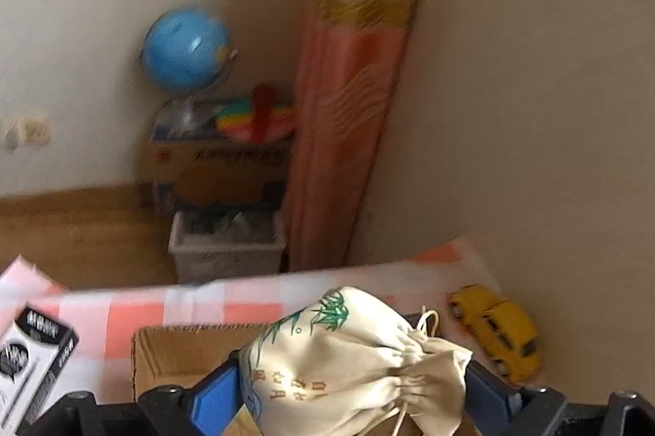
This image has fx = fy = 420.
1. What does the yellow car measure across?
approx. 53 millimetres
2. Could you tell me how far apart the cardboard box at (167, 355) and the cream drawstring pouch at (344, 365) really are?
approx. 203 millimetres
